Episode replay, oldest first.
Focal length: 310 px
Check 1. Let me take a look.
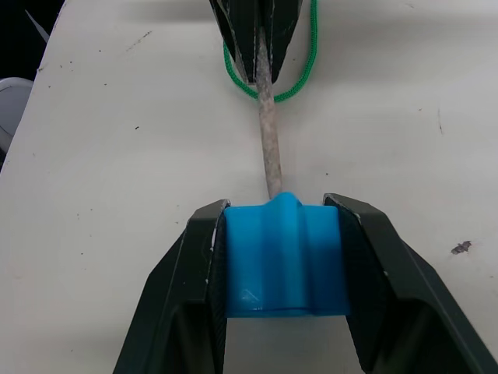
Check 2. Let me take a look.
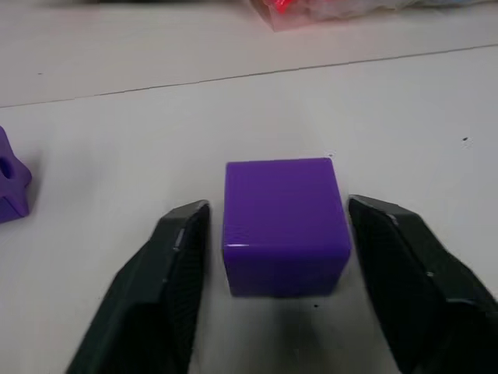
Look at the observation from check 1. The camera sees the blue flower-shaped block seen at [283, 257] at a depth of 3 inches.
